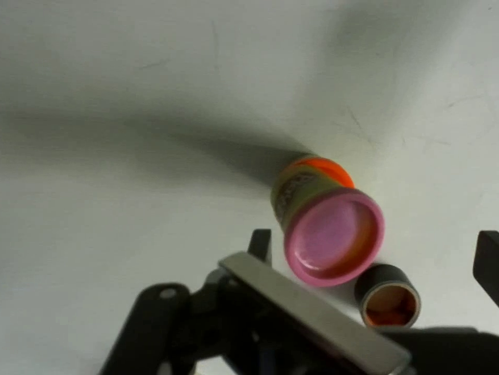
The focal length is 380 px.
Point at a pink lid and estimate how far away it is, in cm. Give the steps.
Position in the image: (334, 233)
Endpoints: (290, 266), (380, 209)
Size in the image = sqrt((380 - 290)^2 + (266 - 209)^2) = 107 px
True size ≈ 5.0 cm
Distance = focal length * true size / size in the image = 380 * 5.0 / 107 = 17.8 cm
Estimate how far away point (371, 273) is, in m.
0.29
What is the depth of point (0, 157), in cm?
26.8
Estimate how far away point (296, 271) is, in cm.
18.1
